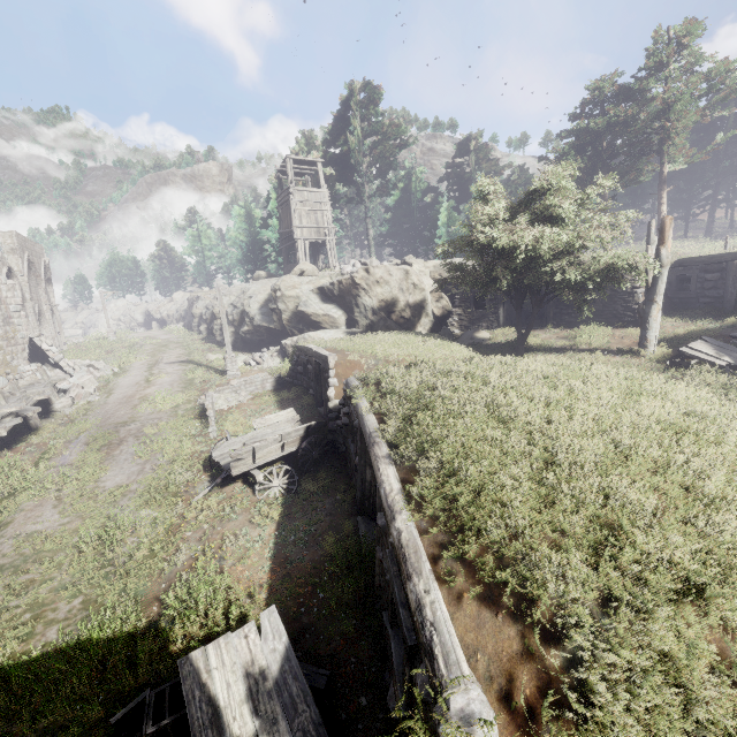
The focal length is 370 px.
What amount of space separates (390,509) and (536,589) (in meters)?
2.07

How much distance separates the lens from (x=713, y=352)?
1206 cm

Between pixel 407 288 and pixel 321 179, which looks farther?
pixel 321 179

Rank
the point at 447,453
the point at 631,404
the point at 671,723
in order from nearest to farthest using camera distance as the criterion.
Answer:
1. the point at 671,723
2. the point at 447,453
3. the point at 631,404

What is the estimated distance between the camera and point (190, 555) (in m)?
8.16

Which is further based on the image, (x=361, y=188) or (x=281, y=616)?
(x=361, y=188)

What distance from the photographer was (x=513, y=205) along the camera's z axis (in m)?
14.3

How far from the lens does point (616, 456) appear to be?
15.6ft

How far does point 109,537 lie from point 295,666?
564 cm

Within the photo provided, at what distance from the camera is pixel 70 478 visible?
35.5 ft

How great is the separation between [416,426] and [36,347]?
81.6 ft

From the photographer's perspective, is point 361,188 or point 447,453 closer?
point 447,453

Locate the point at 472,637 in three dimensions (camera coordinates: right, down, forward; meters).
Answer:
(0.90, 2.32, 3.18)

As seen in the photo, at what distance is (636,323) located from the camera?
16391 millimetres

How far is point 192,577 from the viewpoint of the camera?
6953 millimetres

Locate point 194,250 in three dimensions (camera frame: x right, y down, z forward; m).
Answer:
(-25.48, -17.24, 53.81)

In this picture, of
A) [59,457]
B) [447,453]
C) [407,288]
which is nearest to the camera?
[447,453]

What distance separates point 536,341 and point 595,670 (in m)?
15.8

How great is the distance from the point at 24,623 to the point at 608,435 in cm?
1044

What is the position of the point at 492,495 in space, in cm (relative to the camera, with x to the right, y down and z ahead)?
(148, 152, 440)

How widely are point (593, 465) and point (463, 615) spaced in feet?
8.06

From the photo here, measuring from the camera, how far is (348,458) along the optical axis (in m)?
10.9

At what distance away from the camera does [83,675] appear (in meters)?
5.31
